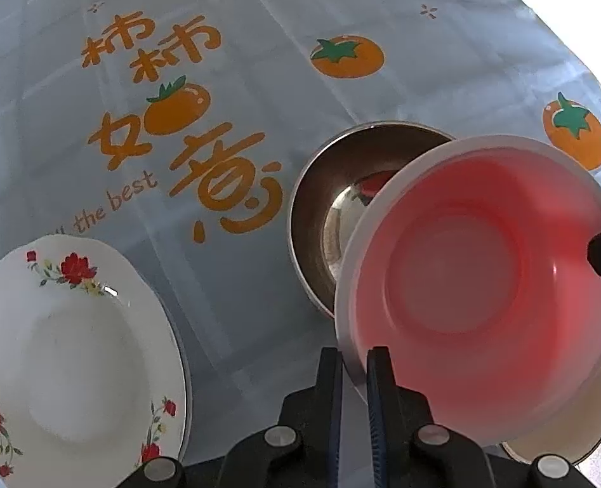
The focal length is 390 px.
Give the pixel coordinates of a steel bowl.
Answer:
(333,202)

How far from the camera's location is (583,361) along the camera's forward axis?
0.122 metres

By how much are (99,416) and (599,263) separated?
0.273m

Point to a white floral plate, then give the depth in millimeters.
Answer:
(66,380), 210 millimeters

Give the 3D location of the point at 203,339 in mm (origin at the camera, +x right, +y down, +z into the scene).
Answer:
(-62, 59, 234)

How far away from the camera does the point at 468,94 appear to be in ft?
0.967

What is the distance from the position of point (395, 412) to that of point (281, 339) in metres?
0.155

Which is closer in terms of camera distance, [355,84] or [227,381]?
[227,381]

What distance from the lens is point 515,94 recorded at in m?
0.299

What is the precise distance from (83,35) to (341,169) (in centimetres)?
32.6

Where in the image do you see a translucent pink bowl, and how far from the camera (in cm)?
(479, 291), 16.0 cm

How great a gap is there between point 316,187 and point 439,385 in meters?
0.120

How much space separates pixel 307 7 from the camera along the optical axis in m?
0.324

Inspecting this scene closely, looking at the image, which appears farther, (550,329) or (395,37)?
(395,37)

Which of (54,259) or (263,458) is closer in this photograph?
(263,458)

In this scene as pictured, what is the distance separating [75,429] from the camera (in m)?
0.202

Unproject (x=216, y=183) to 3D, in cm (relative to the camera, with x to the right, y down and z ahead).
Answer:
(-5.9, -4.2, 26.6)

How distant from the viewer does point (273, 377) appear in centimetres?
22.8

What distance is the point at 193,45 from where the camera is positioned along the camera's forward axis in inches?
12.08

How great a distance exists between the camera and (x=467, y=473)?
0.060 meters
